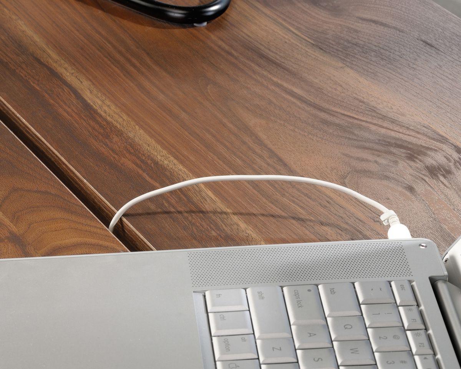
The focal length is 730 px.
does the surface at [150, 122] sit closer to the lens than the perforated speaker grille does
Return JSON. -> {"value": false}
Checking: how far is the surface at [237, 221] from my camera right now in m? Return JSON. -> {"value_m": 0.419}
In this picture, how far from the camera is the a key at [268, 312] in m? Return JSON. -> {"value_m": 0.357}
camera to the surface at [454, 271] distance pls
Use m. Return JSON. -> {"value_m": 0.385}
